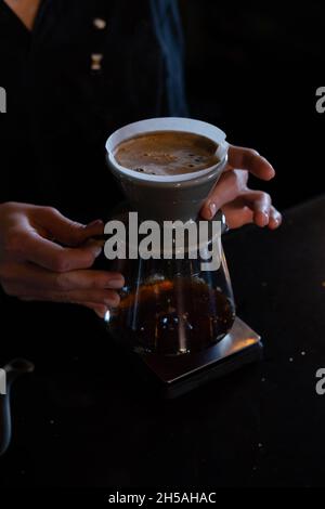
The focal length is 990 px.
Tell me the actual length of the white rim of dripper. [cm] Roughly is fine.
The longest visible dimension of the white rim of dripper is 11cm.
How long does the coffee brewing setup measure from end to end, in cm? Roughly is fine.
Lengthwise, the coffee brewing setup comes in at around 25cm.
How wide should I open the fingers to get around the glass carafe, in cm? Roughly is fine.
Side to side, the width of the glass carafe is about 12cm.
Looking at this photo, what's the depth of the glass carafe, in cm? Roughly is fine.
The glass carafe is at a depth of 92cm.
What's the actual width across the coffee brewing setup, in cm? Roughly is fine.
The coffee brewing setup has a width of 11cm.
